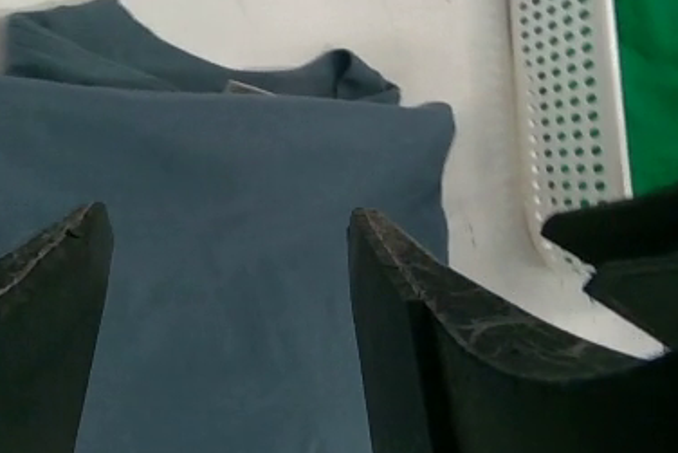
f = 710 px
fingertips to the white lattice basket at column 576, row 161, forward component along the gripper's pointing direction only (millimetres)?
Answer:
210 mm
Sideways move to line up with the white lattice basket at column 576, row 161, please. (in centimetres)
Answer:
right: 22.2 cm
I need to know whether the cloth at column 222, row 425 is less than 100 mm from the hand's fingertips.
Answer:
no
